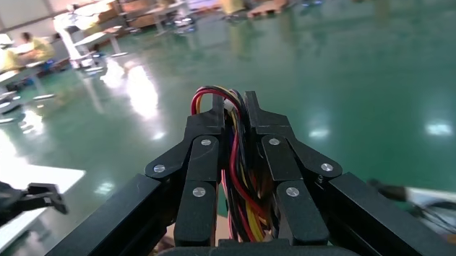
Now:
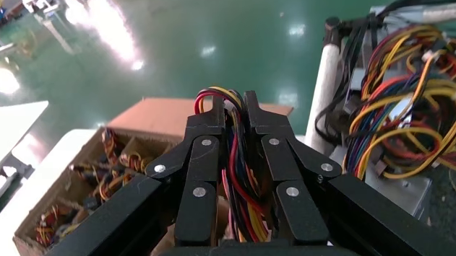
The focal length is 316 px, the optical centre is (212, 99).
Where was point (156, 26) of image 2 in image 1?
[188, 105]
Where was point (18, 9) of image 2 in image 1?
[64, 63]
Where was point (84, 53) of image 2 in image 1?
[112, 114]
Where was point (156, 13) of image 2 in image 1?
[190, 93]
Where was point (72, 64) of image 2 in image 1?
[102, 126]
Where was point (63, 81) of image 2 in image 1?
[90, 141]
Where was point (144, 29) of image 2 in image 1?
[177, 106]
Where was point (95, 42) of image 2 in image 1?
[124, 106]
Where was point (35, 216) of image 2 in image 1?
out of view
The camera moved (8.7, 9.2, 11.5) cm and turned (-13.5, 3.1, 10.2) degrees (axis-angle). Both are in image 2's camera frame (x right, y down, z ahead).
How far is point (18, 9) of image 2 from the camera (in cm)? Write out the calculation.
In image 1: (64, 63)
Lens distortion: small
Corrected for the turn = (64, 63) rotated by (13.5, -3.1, -10.2) degrees = (24, 14)
Disparity in x = 24 − 18 = 6 px, too small to triangulate
Estimated depth ≈ 700.6 cm
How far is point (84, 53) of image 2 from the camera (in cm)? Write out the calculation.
In image 1: (112, 114)
Lens distortion: small
Corrected for the turn = (112, 114) rotated by (13.5, -3.1, -10.2) degrees = (89, 59)
Disparity in y = 59 − 53 = 6 px, too small to triangulate
Estimated depth ≈ 379.9 cm
